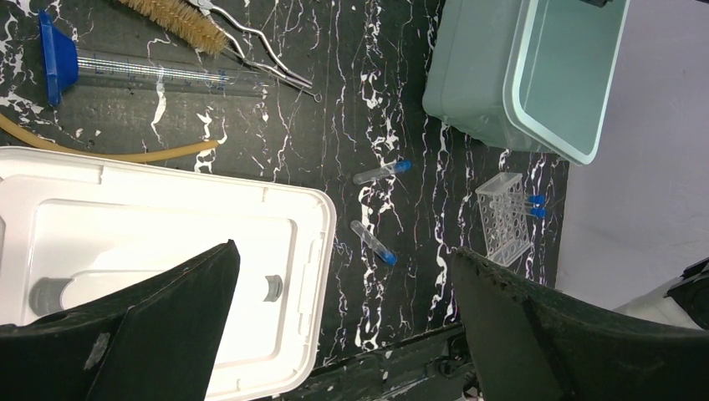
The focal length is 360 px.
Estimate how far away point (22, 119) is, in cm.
25.0
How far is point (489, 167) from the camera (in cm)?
57.5
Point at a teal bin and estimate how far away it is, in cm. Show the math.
Position in the image: (548, 85)
Endpoints: (436, 46), (609, 83)
Size in the image = √((609 − 436)² + (83 − 46)²) = 177 px
Actual size ≈ 23.0 cm
Depth = focal length × actual size / size in the image = 360 × 23.0 / 177 = 46.8 cm
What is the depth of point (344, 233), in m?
0.425
